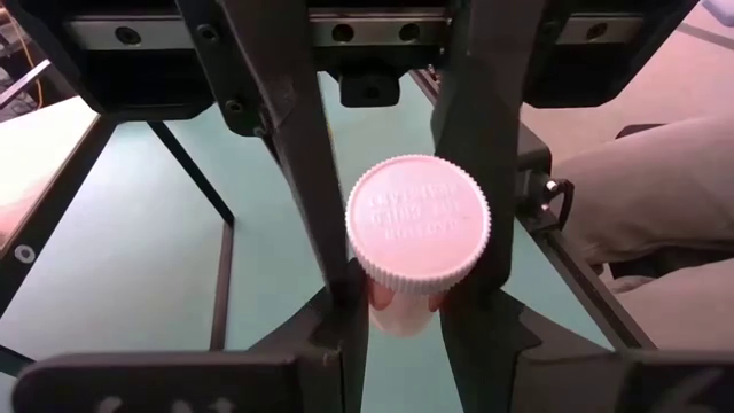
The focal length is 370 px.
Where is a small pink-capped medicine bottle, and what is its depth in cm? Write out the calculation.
Position in the image: (416, 204)
Edges: (358, 258), (489, 222)
Size in pixels = sqrt((489 - 358)^2 + (258 - 222)^2) = 136 px
Real size ≈ 2.4 cm
Distance = focal length * real size / size in pixels = 370 * 2.4 / 136 = 6.5 cm
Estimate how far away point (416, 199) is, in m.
0.068
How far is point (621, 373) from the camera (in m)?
0.038
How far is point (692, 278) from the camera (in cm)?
41.8
